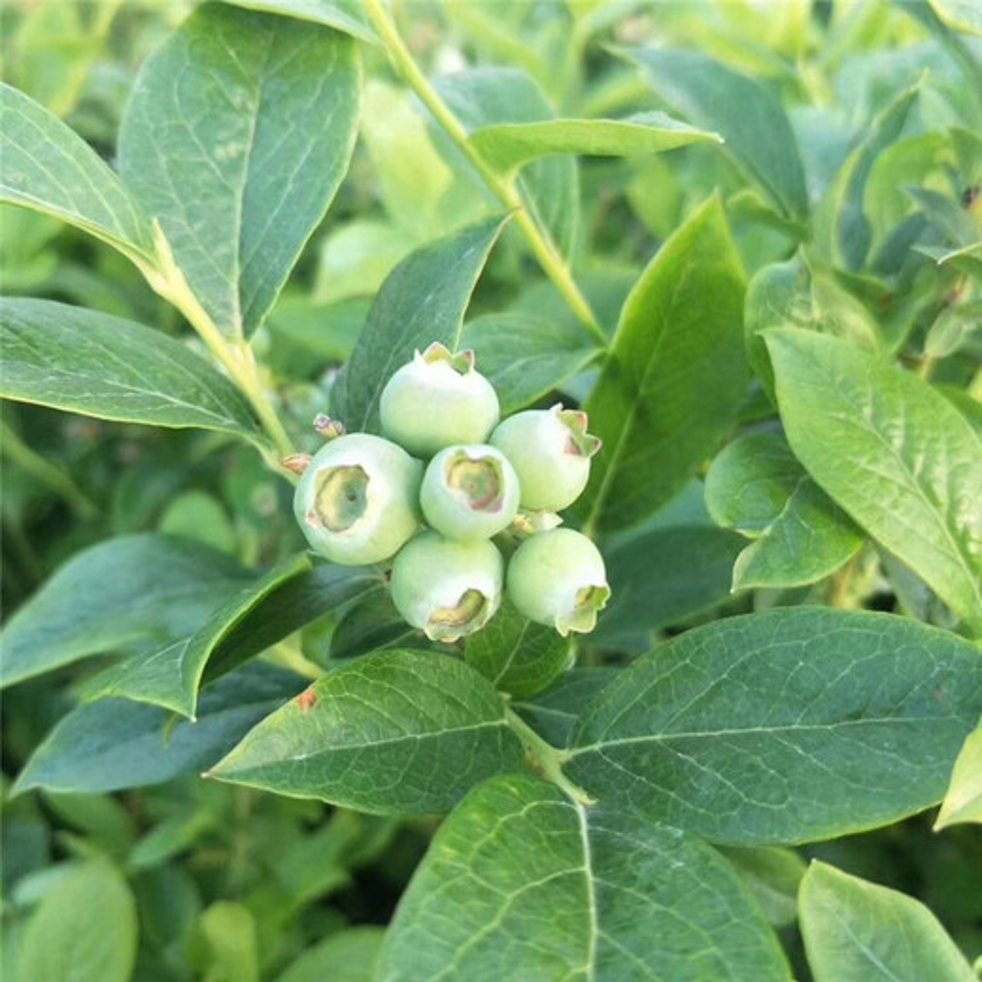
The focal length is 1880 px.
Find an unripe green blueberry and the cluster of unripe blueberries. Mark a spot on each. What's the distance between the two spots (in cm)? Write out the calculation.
Unripe green blueberry: at (359, 499), depth: about 16.6 cm
Cluster of unripe blueberries: at (457, 503), depth: about 16.1 cm
Gap across the image: about 0.9 cm
Depth gap = 16.6 - 16.1 = 0.5 cm
Total distance = sqrt(gap across the image^2 + depth gap^2) = sqrt(0.9^2 + 0.5^2) = 1.0 cm
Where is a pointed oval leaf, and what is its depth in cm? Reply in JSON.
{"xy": [669, 372], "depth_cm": 20.9}
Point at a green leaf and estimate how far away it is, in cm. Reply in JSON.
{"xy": [573, 897], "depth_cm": 15.6}
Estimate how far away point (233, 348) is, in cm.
20.5
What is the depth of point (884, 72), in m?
0.280
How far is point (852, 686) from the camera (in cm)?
16.5
